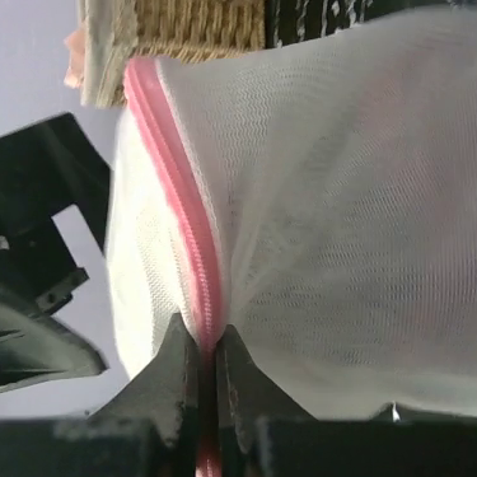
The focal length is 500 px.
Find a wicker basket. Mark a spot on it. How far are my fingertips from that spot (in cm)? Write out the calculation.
Where the fingertips would meet: pixel (210, 332), depth ≈ 14.9 cm
Wicker basket: pixel (148, 6), depth ≈ 46.9 cm
Forward = object depth - fingertip depth = 46.9 - 14.9 = 32.0 cm
Right of the fingertips ≈ -6.3 cm
Down from the fingertips ≈ -26.6 cm
Distance = √(forward² + right² + down²) = √(32.0² + (-6.3)² + (-26.6)²) = 42.1 cm
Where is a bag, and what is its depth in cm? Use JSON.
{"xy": [424, 258], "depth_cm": 15.6}
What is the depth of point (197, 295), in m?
0.112
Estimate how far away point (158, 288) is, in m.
0.136
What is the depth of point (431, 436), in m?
0.033
